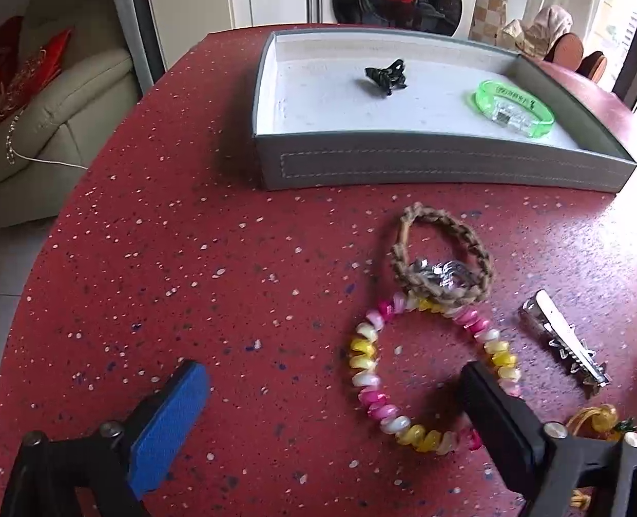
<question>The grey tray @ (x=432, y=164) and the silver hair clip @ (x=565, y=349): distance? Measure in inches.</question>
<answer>4.6 in</answer>
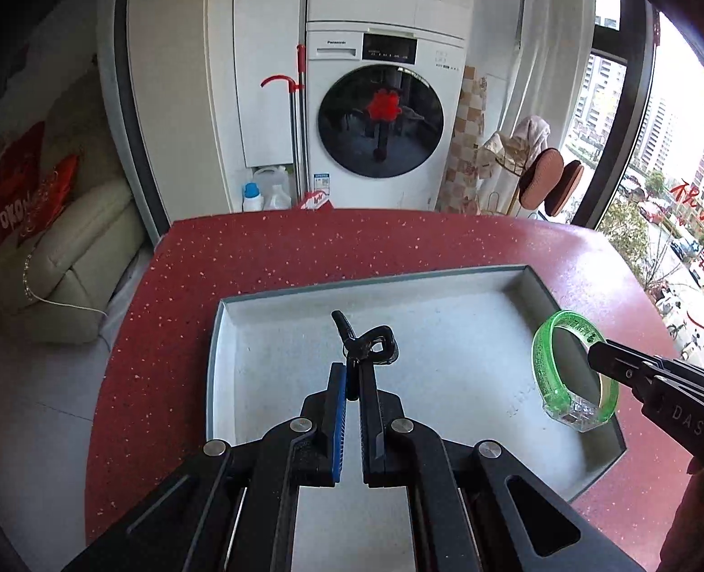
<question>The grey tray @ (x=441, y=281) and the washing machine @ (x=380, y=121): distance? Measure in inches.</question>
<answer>37.6 in</answer>
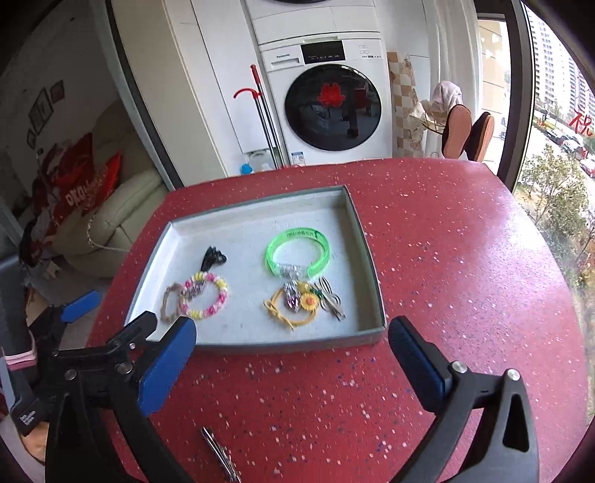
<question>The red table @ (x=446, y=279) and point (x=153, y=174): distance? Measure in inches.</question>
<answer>51.0 in</answer>
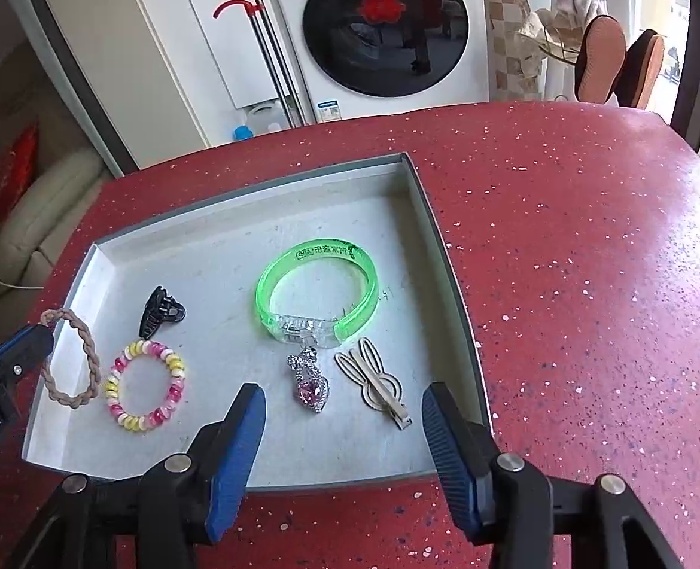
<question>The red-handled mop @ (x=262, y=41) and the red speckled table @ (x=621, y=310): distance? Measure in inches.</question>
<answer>38.1 in</answer>
